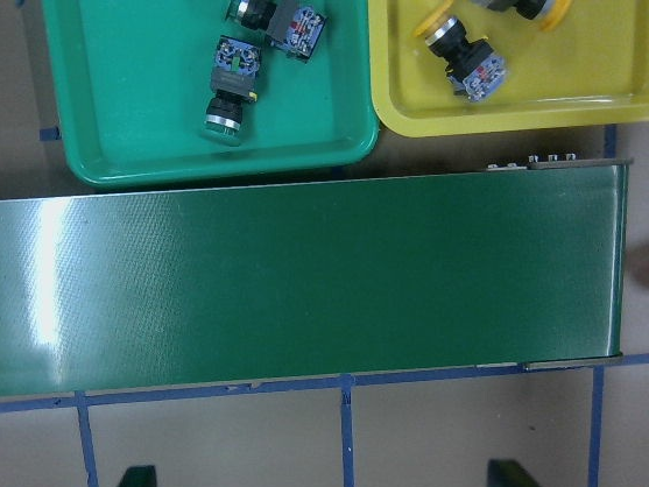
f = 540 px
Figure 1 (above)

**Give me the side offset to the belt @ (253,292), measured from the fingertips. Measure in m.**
left 0.032

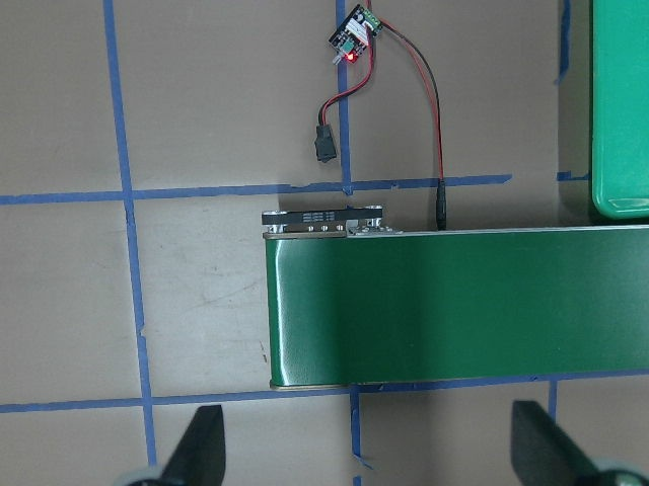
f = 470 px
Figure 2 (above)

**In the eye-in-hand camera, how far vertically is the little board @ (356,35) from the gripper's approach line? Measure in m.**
up 0.236

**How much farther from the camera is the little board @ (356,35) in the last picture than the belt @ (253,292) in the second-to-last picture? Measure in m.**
0.077

